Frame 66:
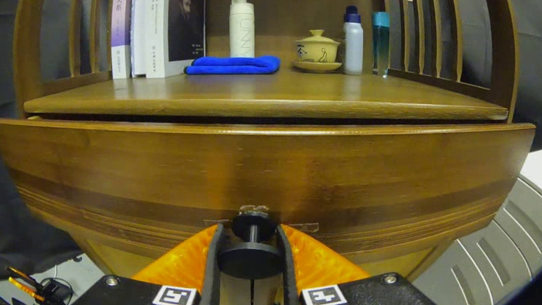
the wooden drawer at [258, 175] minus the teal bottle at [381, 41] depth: -22.0 centimeters.
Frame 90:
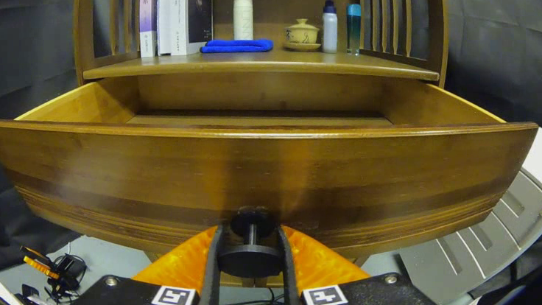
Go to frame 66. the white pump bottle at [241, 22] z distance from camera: 33.8 centimeters.
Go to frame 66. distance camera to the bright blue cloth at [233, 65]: 33.5 centimeters.
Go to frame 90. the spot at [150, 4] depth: 35.5 centimeters.
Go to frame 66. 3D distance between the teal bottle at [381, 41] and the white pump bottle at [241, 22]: 25.9 centimeters.
